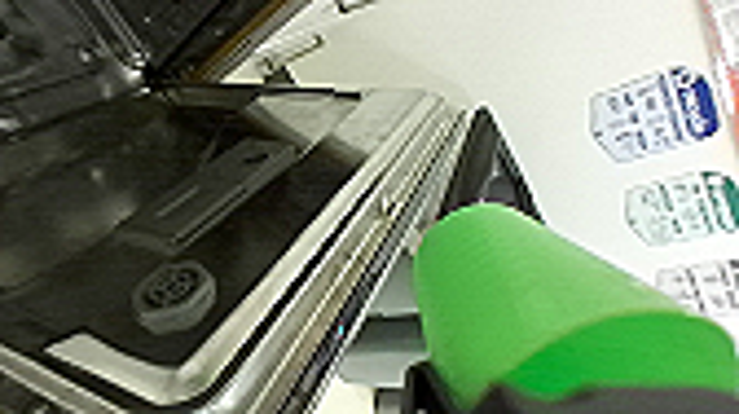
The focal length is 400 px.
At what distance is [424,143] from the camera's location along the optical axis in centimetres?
49.7

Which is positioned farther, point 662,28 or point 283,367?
point 662,28

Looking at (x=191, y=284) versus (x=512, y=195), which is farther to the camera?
(x=512, y=195)

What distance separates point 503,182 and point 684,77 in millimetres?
448

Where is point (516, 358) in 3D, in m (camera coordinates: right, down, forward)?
(0.036, 0.037, 0.097)

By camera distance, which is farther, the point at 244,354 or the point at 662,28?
the point at 662,28

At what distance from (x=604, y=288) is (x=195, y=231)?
12.46 inches

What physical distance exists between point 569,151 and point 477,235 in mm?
1059

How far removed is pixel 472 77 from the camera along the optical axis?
106.9cm

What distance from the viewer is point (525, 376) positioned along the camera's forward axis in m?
0.095

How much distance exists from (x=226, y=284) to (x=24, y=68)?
0.716 metres

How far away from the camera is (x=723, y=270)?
1.070 m

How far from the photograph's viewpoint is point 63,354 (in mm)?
250

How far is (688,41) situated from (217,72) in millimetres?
984

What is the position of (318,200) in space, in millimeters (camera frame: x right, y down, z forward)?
(-45, -6, 360)

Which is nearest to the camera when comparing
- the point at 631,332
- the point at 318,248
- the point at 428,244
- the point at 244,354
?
the point at 631,332

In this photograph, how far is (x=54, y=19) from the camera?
749 mm

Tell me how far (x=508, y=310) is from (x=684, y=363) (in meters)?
0.040

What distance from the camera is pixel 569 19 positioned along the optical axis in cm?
91.5

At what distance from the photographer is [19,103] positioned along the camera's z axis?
0.677m

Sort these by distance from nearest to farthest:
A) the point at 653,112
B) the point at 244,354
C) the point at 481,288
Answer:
1. the point at 481,288
2. the point at 244,354
3. the point at 653,112

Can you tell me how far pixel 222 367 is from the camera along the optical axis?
0.759ft

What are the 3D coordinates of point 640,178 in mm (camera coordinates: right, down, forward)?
(701, -74, 1032)
